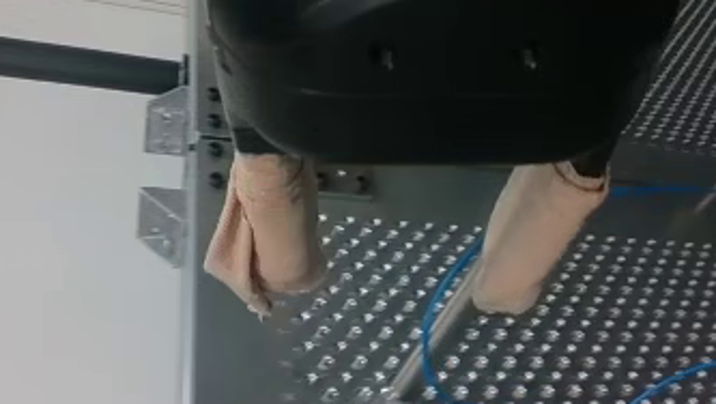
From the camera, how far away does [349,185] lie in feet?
1.542

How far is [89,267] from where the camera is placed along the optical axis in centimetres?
87.3

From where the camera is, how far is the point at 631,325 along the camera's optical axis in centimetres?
46.7

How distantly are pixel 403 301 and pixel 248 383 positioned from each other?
4.59 inches

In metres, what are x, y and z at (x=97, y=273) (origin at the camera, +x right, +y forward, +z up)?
(-0.345, 0.871, -0.096)

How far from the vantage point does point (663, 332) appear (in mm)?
468

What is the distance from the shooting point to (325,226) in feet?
1.456

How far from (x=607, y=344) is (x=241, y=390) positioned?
253mm

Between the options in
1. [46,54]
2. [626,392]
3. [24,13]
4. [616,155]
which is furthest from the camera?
[24,13]

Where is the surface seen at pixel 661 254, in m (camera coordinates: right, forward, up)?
(0.247, 0.529, -0.043)

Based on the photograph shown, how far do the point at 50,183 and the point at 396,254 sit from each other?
2.248 ft

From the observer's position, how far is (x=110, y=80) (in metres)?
0.542

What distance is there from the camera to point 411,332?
0.406 metres

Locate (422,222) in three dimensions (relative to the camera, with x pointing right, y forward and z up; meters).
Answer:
(0.047, 0.474, -0.015)

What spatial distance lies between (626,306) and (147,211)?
0.351m

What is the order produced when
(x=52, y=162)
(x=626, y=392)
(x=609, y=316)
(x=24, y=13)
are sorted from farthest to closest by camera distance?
(x=24, y=13) > (x=52, y=162) > (x=609, y=316) > (x=626, y=392)

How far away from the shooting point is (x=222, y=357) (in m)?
0.355

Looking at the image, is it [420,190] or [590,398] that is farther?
[420,190]

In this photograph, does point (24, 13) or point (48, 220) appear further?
point (24, 13)

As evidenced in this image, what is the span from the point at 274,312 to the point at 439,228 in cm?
14.9

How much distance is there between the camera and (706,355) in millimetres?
465

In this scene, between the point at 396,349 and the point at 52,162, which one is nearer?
the point at 396,349

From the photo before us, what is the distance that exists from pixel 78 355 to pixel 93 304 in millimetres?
74
